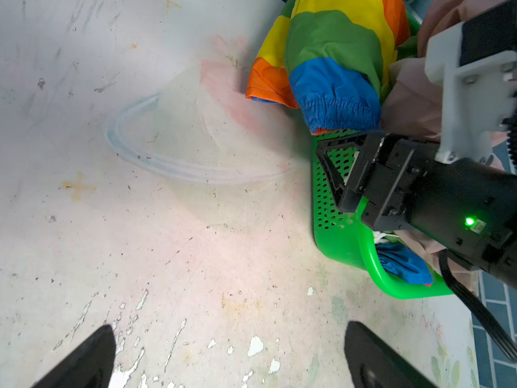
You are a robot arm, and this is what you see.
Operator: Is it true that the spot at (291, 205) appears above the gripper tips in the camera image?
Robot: yes
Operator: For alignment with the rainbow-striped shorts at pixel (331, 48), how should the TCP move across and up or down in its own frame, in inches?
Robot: 4.1 in to the right / 4.1 in up
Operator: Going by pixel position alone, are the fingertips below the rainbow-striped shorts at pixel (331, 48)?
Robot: yes
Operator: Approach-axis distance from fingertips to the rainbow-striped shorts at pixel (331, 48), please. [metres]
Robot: about 0.210 m
